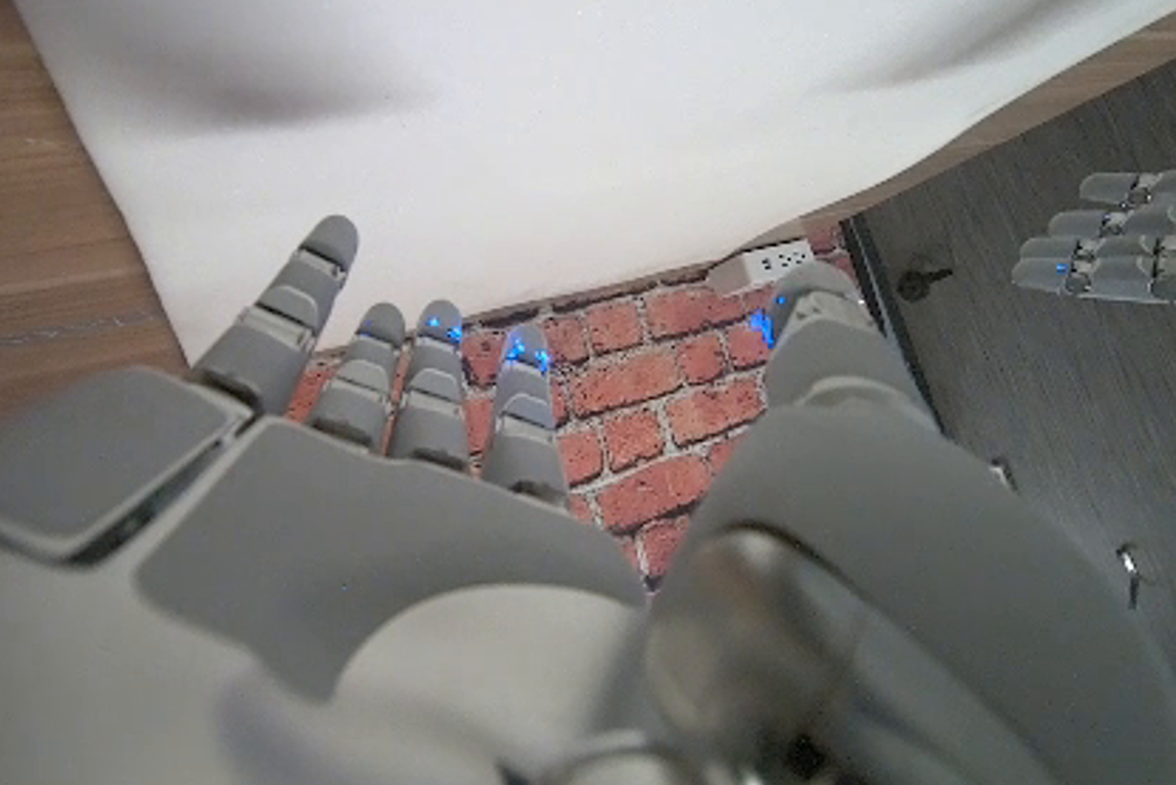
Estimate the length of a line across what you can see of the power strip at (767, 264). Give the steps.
True size ≈ 15.9 cm
Opposite edges: (709, 284), (811, 250)
Size in the image = sqrt((811 - 709)^2 + (284 - 250)^2) = 108 px
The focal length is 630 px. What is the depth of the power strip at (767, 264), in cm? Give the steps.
Distance = focal length * true size / size in the image = 630 * 15.9 / 108 = 92.8 cm
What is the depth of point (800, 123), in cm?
40.3
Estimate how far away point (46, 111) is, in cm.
20.3
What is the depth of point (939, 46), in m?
0.35
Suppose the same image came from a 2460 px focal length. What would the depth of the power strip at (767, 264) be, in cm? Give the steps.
Distance = focal length * true size / size in the image = 2460 * 15.9 / 108 = 362.2 cm
